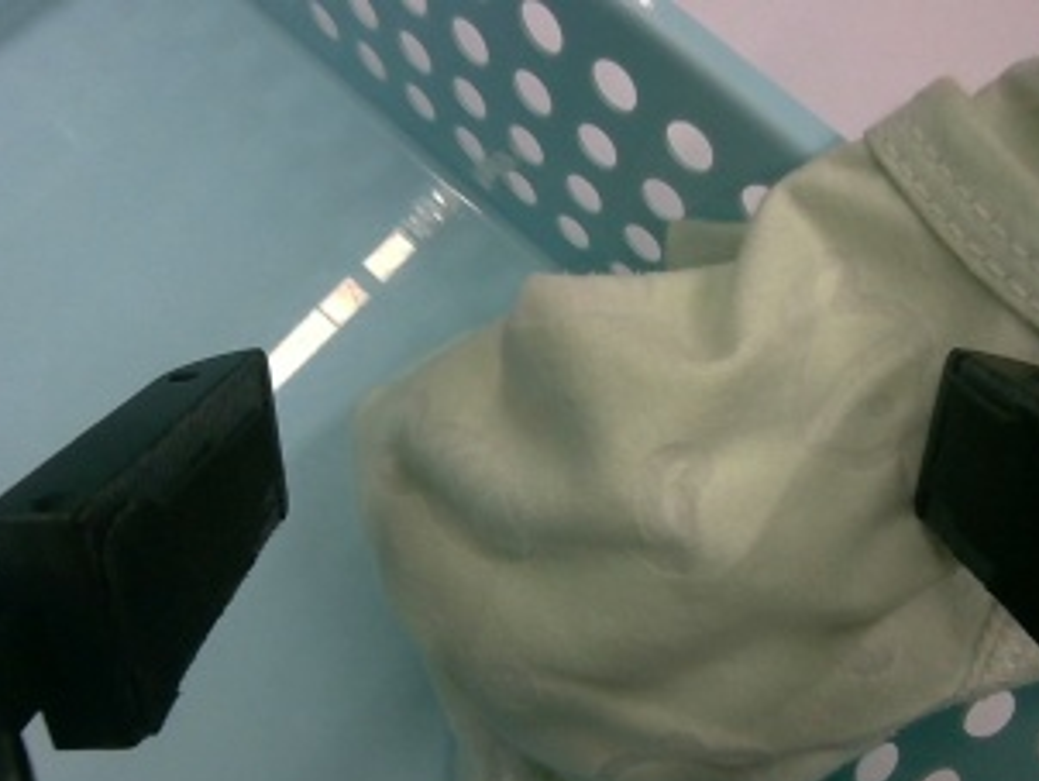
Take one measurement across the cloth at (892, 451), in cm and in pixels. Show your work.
Real span ≈ 7.0 cm
Edges: (769, 195), (1004, 685)
Span in the image = √((1004 − 769)² + (685 − 195)²) = 543 px
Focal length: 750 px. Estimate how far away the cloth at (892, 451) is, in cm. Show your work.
Distance = focal length × real span / span in the image = 750 × 7.0 / 543 = 9.7 cm
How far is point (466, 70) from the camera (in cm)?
14.2
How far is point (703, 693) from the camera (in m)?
0.101
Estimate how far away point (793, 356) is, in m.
0.094
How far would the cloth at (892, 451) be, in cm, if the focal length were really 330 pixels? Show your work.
Distance = focal length × real span / span in the image = 330 × 7.0 / 543 = 4.3 cm
